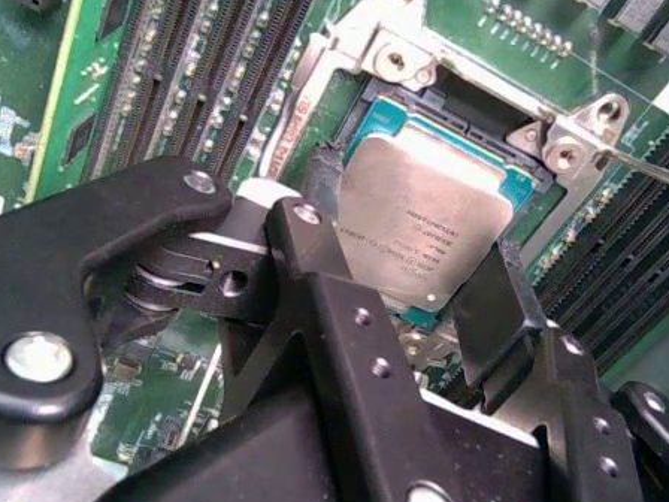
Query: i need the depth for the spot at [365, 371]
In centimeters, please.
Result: I'd estimate 7.4 centimeters.
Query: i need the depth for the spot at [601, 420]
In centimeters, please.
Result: I'd estimate 9.3 centimeters.
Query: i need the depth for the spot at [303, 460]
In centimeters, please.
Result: I'd estimate 6.7 centimeters.
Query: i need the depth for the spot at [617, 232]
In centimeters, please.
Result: I'd estimate 15.1 centimeters.
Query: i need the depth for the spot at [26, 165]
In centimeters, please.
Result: I'd estimate 15.2 centimeters.
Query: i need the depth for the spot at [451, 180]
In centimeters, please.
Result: I'd estimate 13.9 centimeters.
